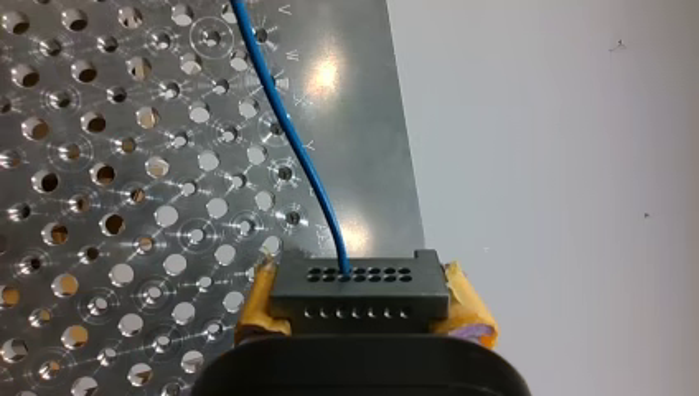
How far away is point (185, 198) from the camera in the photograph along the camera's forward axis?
0.203 m

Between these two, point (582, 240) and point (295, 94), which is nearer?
point (295, 94)

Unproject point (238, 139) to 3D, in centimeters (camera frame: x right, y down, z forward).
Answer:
(-4.8, -3.1, 21.1)

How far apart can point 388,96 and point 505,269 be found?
14.0cm

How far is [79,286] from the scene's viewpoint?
191mm

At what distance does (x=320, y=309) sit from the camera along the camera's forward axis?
105mm

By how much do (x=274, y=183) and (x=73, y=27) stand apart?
0.320 ft

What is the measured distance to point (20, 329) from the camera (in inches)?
7.25

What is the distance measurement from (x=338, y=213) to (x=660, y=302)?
0.257 metres

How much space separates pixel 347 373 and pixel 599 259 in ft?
1.003

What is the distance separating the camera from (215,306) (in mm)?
206

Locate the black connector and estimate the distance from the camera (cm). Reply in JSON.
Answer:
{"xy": [358, 286], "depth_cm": 10.7}

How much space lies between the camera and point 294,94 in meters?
0.219

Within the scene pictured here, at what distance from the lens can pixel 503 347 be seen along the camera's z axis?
0.306 meters

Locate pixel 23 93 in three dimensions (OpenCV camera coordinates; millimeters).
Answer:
(-123, -44, 186)

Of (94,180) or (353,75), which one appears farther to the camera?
(353,75)

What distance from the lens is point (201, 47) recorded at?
0.207 metres
